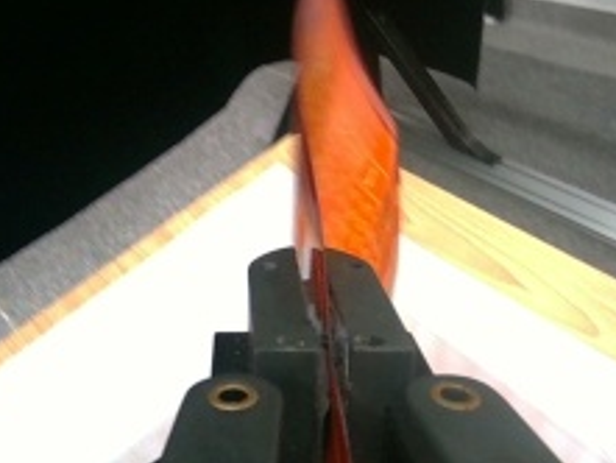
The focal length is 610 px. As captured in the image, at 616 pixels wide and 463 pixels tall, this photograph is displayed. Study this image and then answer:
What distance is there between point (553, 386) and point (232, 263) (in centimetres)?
21.3

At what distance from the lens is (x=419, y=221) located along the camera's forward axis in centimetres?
43.4

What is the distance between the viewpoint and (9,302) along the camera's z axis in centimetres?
123.8

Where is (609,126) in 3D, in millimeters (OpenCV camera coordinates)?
(655, -227, 1403)

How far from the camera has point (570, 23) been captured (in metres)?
1.630

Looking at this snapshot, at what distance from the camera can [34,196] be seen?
4.078 feet

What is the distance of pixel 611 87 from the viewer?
149.2cm

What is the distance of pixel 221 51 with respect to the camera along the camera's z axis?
1.415m

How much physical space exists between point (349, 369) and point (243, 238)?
362 millimetres

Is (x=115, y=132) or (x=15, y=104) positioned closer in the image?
(x=15, y=104)

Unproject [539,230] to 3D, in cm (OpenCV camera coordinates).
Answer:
(44.8, -0.1, 122.8)

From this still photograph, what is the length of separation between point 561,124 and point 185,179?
0.863 metres

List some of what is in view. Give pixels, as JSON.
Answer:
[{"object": "pouch", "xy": [347, 182]}]

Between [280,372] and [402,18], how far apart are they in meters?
1.376

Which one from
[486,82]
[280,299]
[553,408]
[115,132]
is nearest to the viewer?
[280,299]

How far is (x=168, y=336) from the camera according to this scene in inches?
15.22

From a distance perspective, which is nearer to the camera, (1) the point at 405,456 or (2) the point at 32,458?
(1) the point at 405,456

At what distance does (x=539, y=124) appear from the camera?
1450 millimetres
